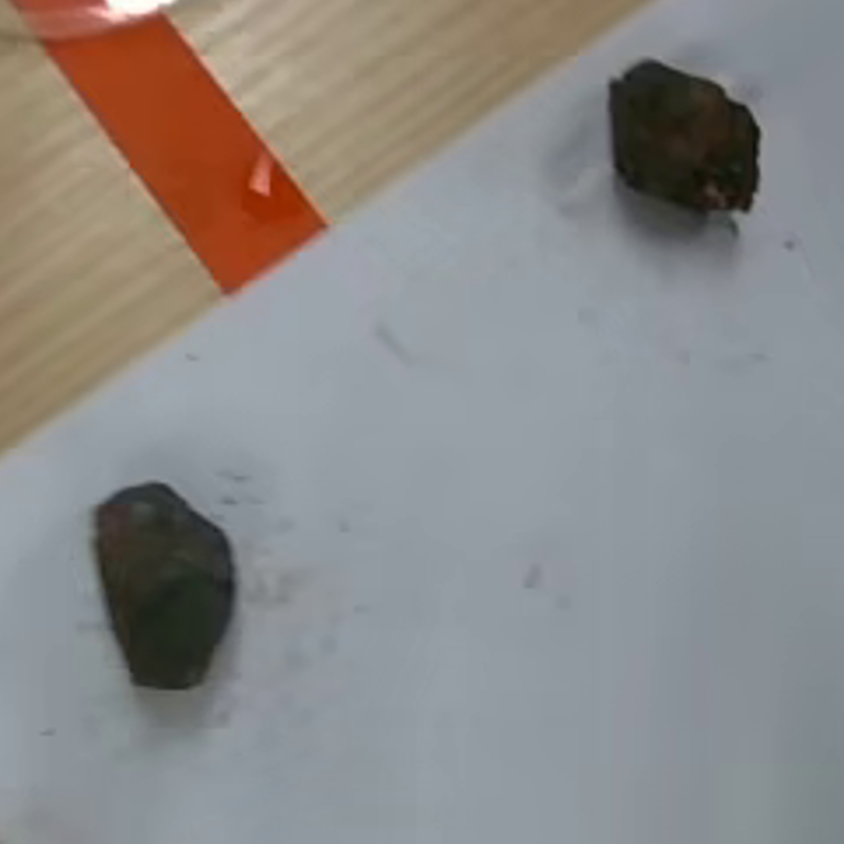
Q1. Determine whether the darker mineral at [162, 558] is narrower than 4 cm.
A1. yes

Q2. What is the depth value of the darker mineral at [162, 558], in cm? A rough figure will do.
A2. 19 cm

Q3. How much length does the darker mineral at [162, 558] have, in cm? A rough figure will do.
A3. 3 cm

